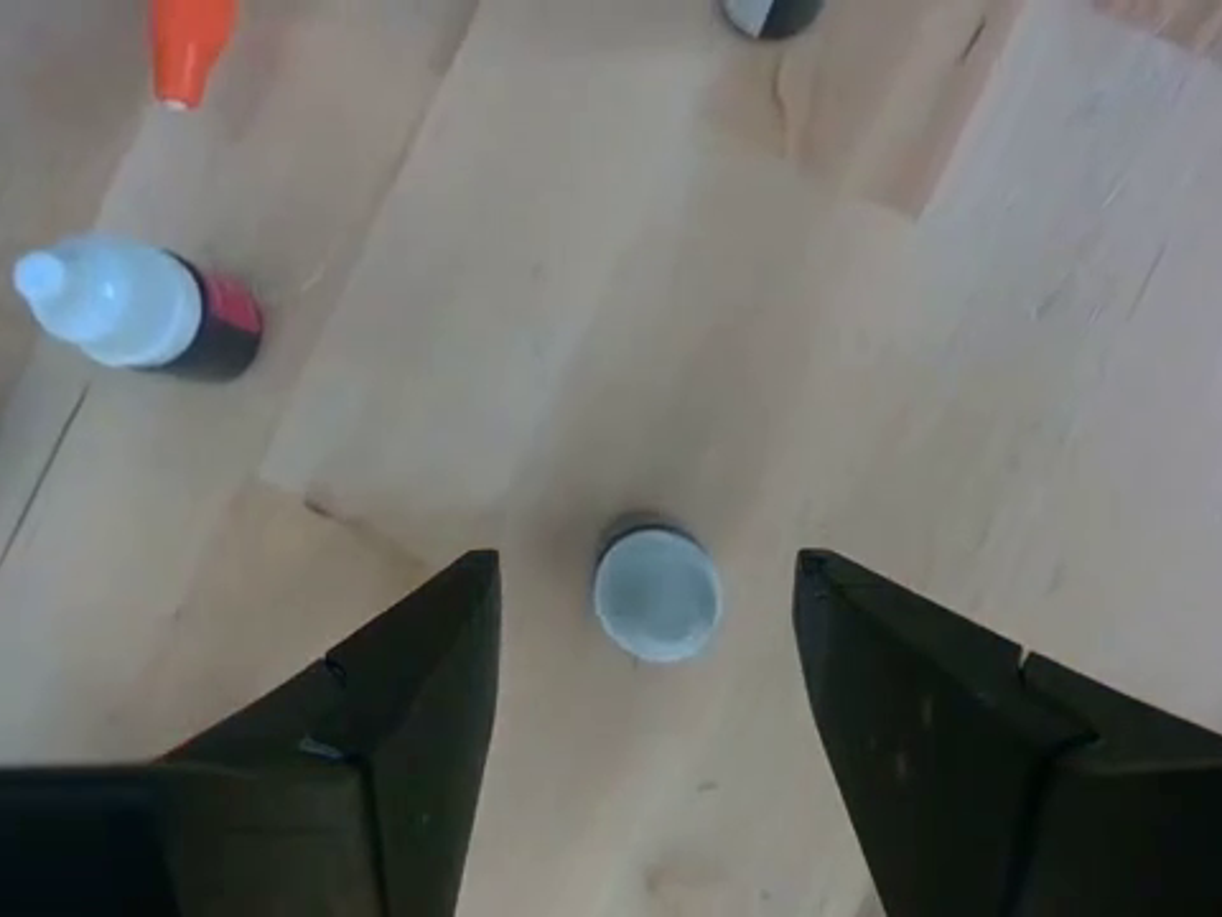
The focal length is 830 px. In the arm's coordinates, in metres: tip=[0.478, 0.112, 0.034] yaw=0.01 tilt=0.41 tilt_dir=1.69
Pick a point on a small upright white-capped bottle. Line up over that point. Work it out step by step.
Small upright white-capped bottle: at (658, 589)
Spot straight below the gripper: (663, 588)
Offset right in the image: about -0.001 m
Offset up in the image: about 0.000 m
Image right, in the arm's axes = (cos(yaw), sin(yaw)) = (cos(0.01), sin(0.01)) = (1.000, 0.010)
Image up, in the arm's axes = (-sin(yaw), cos(yaw)) = (-0.010, 1.000)
Move = offset right * image right + offset up * image up = -0.001 * (1.000, 0.010) + 0.000 * (-0.010, 1.000) = (-0.001, 0.000) m
New position = tip + move = (0.478, 0.112) + (-0.001, 0.000) = (0.477, 0.112) m
Distance to move = sqrt((-0.001)^2 + 0.000^2) = 0.001 m
Lined up before the move (within 0.02 m)? 0.001 < 0.02, so yes
